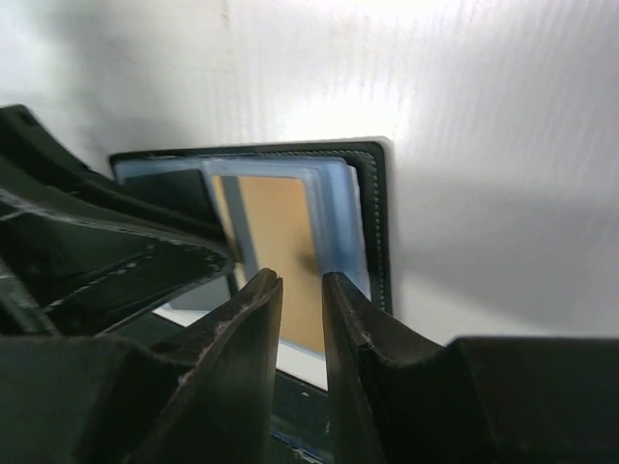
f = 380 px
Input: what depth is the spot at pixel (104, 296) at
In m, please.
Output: approx. 0.169m
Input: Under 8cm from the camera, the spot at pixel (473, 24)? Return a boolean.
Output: false
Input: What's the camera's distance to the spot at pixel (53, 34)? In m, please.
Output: approx. 0.197m
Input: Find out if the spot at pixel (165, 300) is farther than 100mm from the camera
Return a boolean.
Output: true
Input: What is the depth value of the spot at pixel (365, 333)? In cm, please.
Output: approx. 8.0cm
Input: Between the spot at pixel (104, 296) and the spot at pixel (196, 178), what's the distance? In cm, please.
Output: approx. 6.8cm
